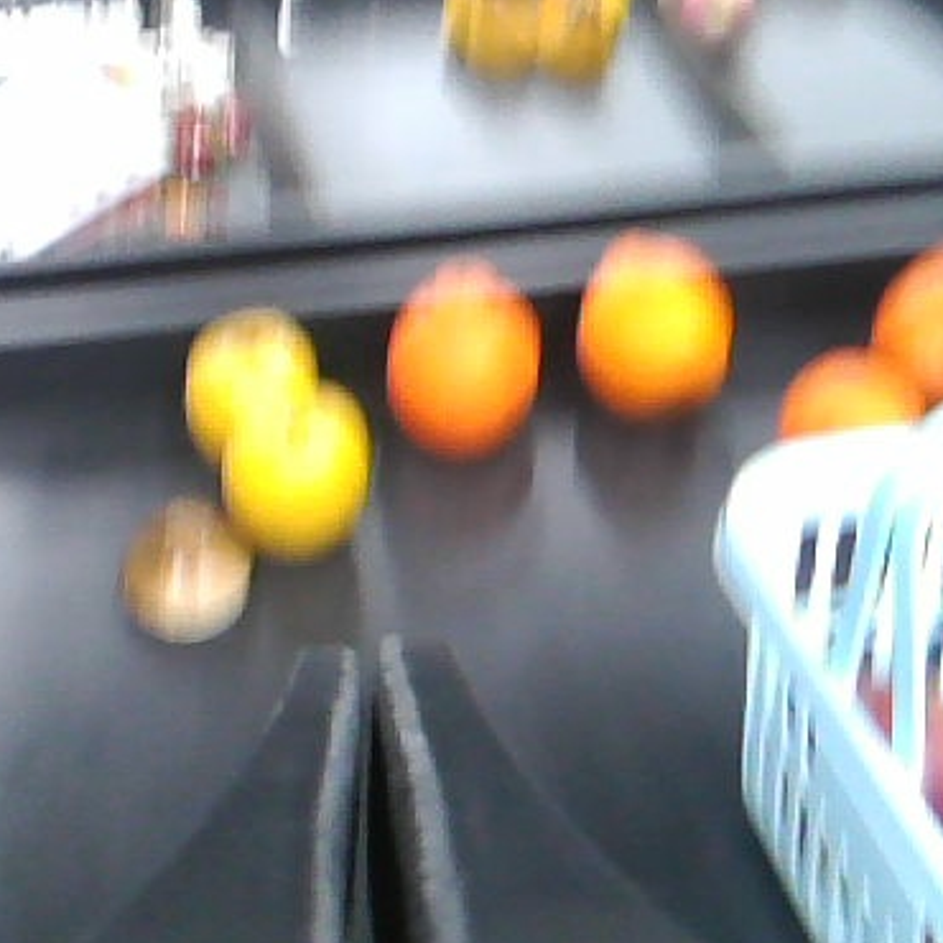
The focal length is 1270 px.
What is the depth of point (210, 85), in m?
1.209
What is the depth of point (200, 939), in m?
0.072
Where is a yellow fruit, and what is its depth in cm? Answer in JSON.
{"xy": [296, 472], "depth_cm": 66.1}
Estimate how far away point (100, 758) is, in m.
0.575
